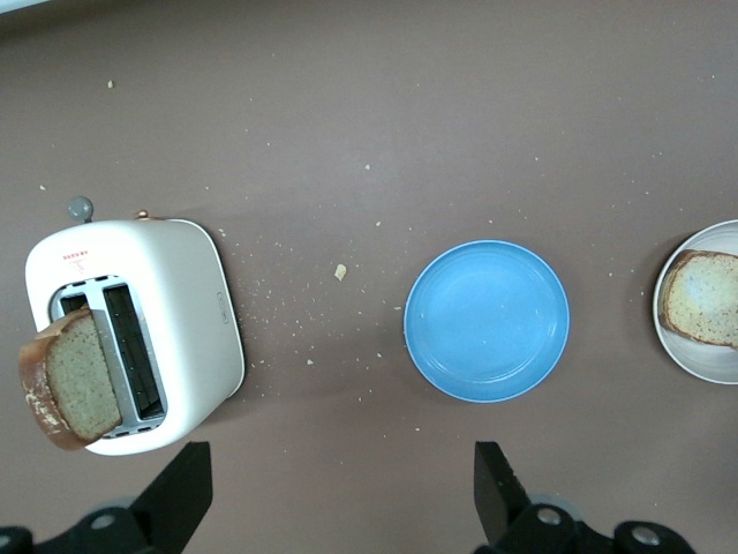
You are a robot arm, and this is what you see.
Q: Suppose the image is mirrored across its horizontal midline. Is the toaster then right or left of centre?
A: left
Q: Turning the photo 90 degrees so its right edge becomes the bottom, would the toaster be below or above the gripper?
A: above
